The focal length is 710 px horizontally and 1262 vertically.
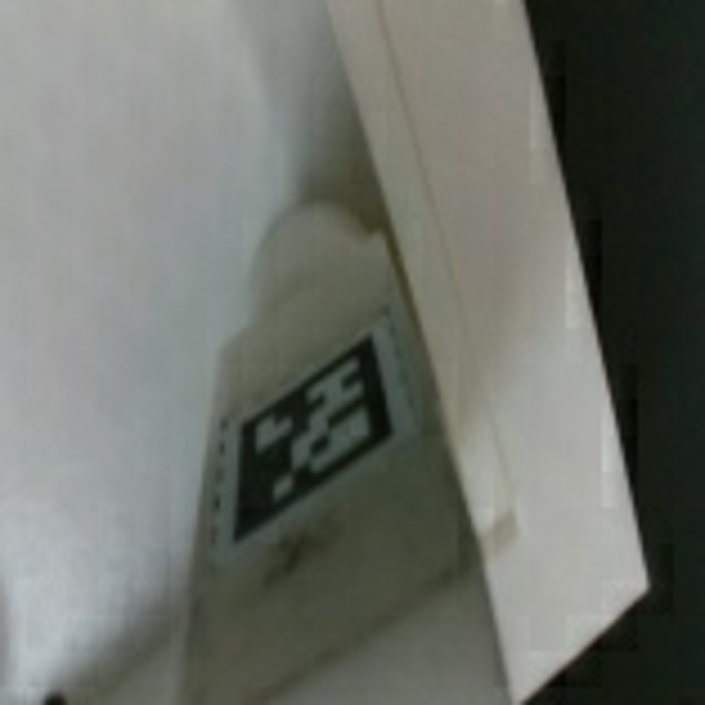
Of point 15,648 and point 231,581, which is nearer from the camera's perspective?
point 231,581

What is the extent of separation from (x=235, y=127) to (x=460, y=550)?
9.0 cm

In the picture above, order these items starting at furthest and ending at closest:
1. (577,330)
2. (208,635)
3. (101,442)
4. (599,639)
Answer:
(599,639), (101,442), (577,330), (208,635)

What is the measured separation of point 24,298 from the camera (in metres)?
0.142

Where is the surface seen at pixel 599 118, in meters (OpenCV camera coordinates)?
(0.050, -0.027, 0.149)

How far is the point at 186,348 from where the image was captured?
14.7 centimetres

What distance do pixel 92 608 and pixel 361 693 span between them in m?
0.112

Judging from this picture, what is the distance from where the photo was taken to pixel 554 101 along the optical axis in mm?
147

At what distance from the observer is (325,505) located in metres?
0.079

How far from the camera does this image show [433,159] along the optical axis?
0.118m

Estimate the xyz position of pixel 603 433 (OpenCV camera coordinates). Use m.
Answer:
(0.045, 0.008, 0.131)

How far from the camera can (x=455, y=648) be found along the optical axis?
63 millimetres

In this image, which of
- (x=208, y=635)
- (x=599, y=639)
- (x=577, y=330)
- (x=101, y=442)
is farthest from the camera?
(x=599, y=639)

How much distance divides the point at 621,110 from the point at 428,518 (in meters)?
0.100

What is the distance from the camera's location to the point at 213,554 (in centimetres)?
8.4

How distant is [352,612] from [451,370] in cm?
6.4

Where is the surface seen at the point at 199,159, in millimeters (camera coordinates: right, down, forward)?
(-30, -22, 140)

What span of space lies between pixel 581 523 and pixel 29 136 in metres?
0.113

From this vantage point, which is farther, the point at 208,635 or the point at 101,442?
the point at 101,442

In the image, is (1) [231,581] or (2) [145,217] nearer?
(1) [231,581]

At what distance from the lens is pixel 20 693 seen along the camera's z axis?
0.521 feet

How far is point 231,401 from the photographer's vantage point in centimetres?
9.4
